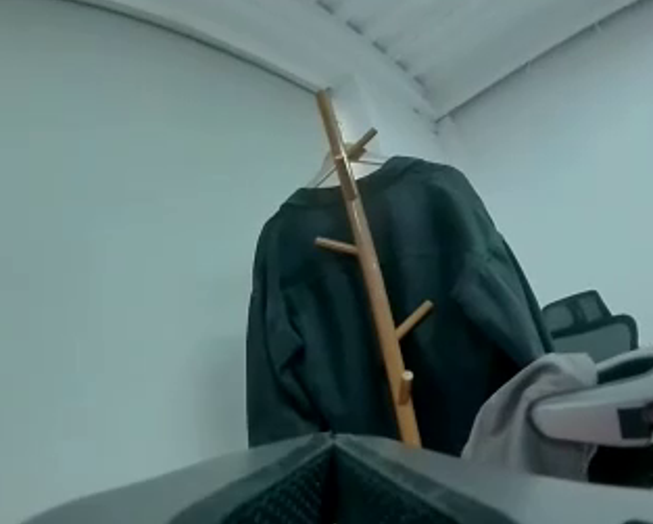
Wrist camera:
The nearer to the camera, of the stand at column 376, row 295 and the cap at column 524, row 399, is the cap.
Between the spot at pixel column 482, row 36 and the spot at pixel column 288, row 326, the lens is nearest to the spot at pixel column 288, row 326.
The range from the camera to the spot at pixel column 201, row 99 is 46.7 in.
Judging by eye, the spot at pixel column 105, row 147 is 33.3 in from the camera.
Of the spot at pixel column 238, row 335 and the spot at pixel column 382, row 117, the one farther from the camera is the spot at pixel column 382, row 117.
The spot at pixel column 393, row 105 appears at a camera distance of 79.4 in.
